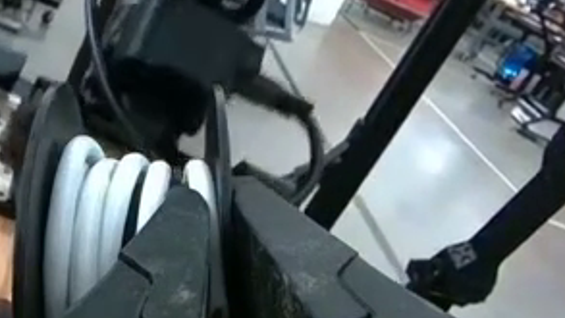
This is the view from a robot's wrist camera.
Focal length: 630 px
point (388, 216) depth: 137.4 inches
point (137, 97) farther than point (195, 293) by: 9.0 inches
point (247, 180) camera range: 4.0 inches
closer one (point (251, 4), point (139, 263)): point (139, 263)
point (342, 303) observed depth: 2.6 inches
